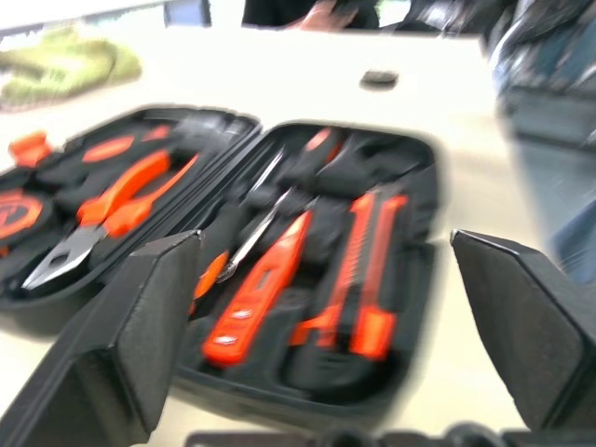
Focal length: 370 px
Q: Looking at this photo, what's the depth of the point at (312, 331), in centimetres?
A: Approximately 15.5 centimetres
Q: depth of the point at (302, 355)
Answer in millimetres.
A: Approximately 147 millimetres
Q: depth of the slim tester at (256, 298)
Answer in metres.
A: Approximately 0.166 metres
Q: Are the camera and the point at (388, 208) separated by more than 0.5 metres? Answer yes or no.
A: No
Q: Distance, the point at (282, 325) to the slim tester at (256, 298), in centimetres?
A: Approximately 1.8 centimetres
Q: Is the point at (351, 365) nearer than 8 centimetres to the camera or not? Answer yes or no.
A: No
